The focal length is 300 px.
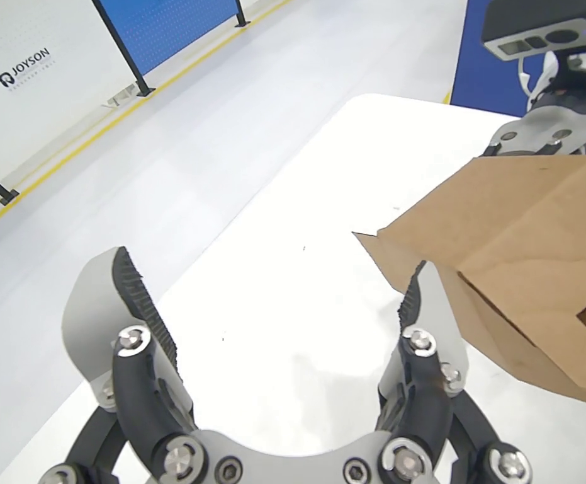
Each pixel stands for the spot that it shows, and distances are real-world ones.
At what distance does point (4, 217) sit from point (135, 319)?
2.82 m

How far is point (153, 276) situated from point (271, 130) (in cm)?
118.8

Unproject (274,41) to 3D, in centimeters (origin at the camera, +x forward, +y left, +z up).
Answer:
(296.6, 17.6, 191.8)

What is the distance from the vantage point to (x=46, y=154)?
2.36m

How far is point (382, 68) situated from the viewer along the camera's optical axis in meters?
2.24

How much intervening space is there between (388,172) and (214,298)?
1.181 ft

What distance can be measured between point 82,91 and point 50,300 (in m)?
1.85

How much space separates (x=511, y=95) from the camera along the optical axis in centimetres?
87.7

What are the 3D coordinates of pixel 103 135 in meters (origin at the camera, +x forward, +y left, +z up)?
(2.481, 1.563, 0.882)

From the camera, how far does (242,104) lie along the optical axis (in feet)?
7.60

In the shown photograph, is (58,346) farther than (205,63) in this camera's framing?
No

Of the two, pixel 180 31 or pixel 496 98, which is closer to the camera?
pixel 496 98

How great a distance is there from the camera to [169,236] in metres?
1.58

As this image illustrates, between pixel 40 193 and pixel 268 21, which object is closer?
pixel 40 193

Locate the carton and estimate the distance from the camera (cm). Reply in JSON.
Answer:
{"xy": [535, 261], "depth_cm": 11.7}

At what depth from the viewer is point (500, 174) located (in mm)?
163

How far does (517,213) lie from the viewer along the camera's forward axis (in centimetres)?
13.2

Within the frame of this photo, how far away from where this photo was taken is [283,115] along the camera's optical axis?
209.9cm
